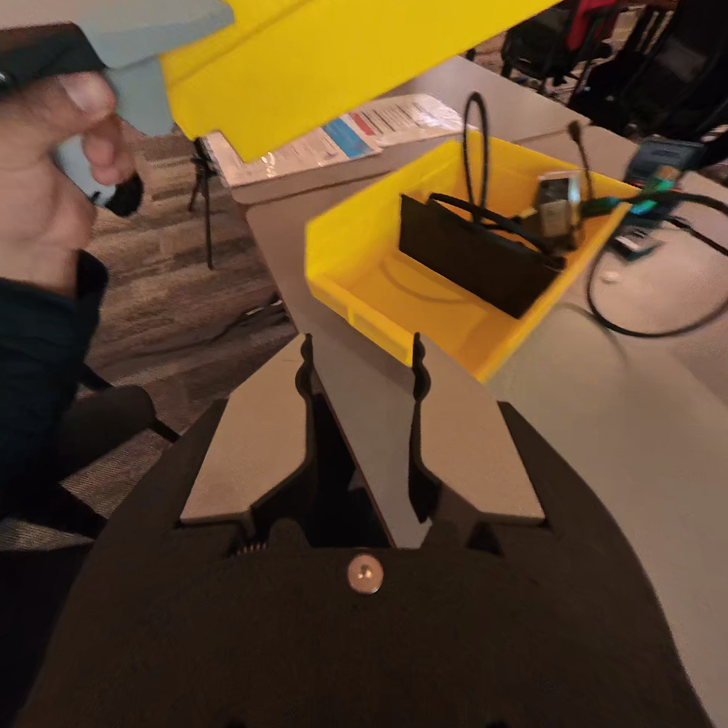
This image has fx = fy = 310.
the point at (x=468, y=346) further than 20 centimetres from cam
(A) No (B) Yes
(B)
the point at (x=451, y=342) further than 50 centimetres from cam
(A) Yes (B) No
(B)
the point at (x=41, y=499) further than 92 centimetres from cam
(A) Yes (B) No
(B)
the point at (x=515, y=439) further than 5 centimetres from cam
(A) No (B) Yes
(B)
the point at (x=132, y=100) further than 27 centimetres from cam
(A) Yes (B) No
(B)
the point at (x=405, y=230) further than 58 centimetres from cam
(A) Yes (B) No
(B)
